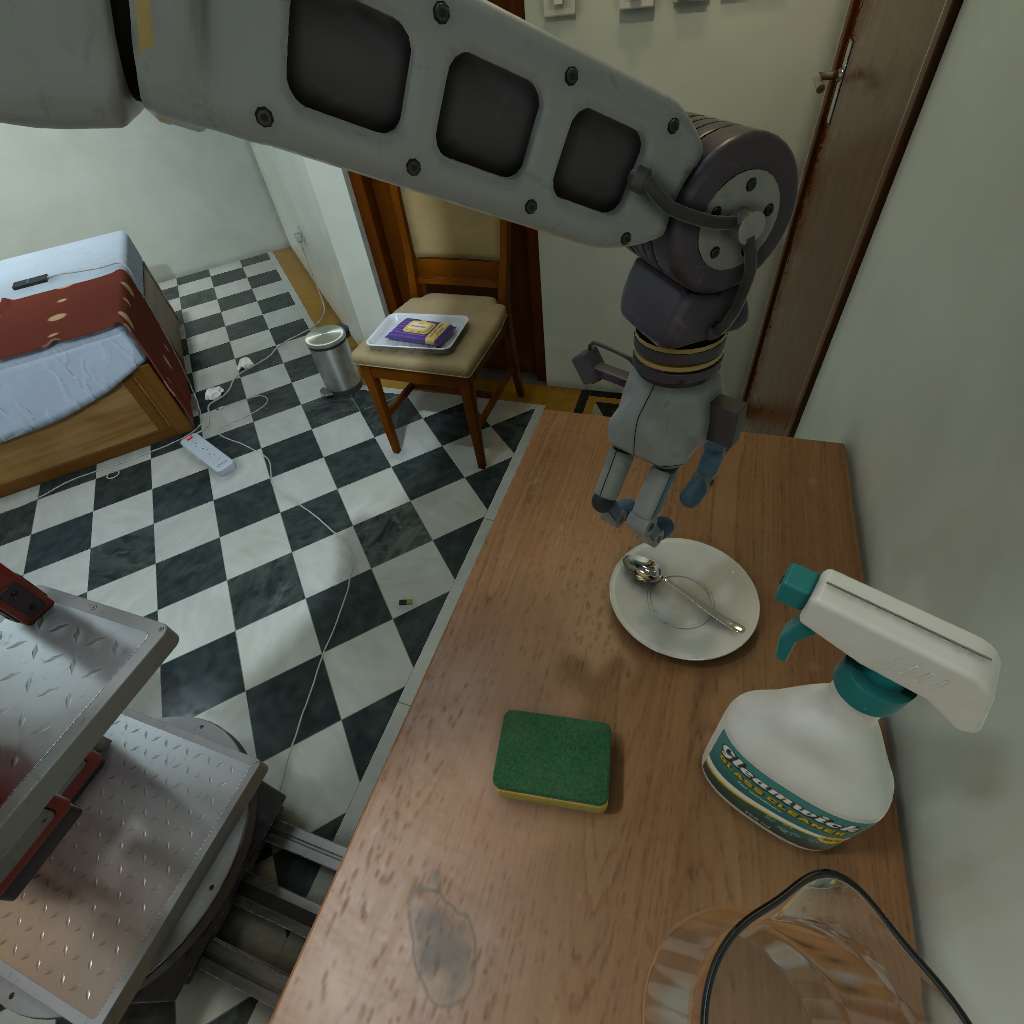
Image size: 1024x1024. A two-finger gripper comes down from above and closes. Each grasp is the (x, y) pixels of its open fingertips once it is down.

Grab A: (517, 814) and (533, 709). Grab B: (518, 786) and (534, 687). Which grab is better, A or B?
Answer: A

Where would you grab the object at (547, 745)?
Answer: [[547, 819], [559, 713]]

